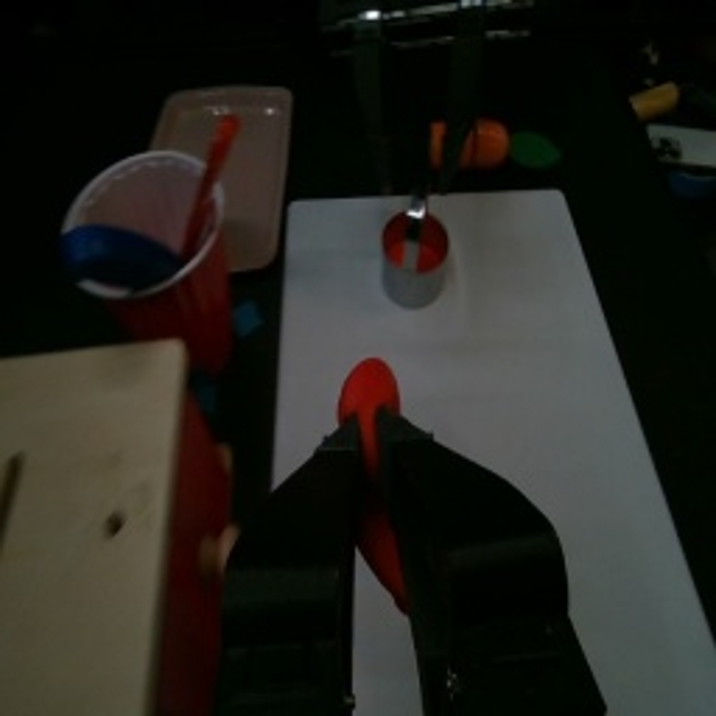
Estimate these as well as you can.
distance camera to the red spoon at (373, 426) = 13.7 centimeters.
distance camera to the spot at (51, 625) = 17.9 centimeters.
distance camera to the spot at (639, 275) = 37.8 centimeters.
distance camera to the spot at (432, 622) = 10.0 centimeters.
